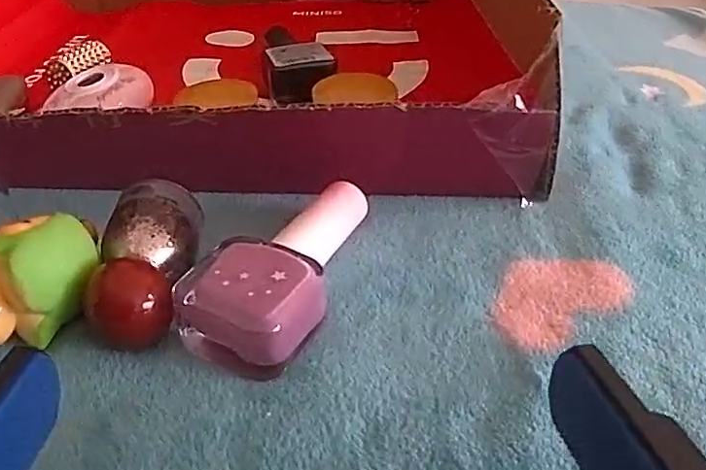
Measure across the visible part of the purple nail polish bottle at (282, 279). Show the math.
Real size ≈ 3.3 cm
Edge pixels: (246, 237), (321, 323)
Size in pixels = √((321 − 246)² + (323 − 237)²) = 114 px
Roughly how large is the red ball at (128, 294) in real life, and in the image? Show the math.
Real size ≈ 2.6 cm
Edge pixels: (128, 258), (128, 351)
Size in pixels = 351 − 258 = 93 px
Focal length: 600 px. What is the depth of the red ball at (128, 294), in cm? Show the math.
Distance = focal length × real size ÷ size in pixels = 600 × 2.6 ÷ 93 = 16.8 cm
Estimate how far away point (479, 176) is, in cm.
21.0
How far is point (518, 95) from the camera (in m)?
0.182
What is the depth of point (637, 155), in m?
0.238
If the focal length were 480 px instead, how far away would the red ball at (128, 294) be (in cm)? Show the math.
Distance = focal length × real size ÷ size in pixels = 480 × 2.6 ÷ 93 = 13.4 cm
